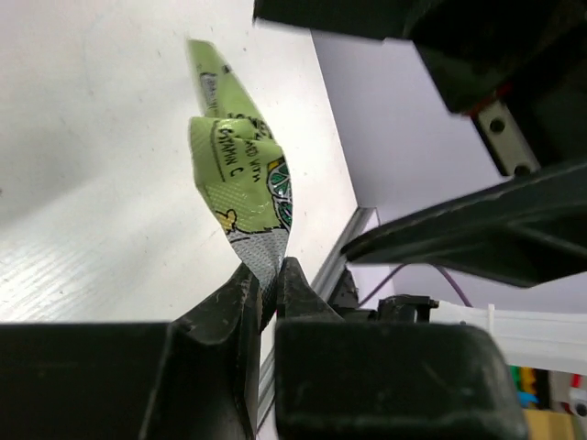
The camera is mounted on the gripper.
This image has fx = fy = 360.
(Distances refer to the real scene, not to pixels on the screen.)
the spot at (269, 194) → the spot at (176, 168) length: 203 mm.
true distance the spot at (41, 165) to the spot at (100, 361): 228 mm.
depth of the spot at (269, 194): 122 mm.
the spot at (262, 423) range from camera: 377 mm.
the spot at (242, 172) z distance from camera: 118 mm.
true distance the spot at (242, 172) to the spot at (141, 21): 237 mm.
measured depth of the spot at (141, 21): 280 mm.
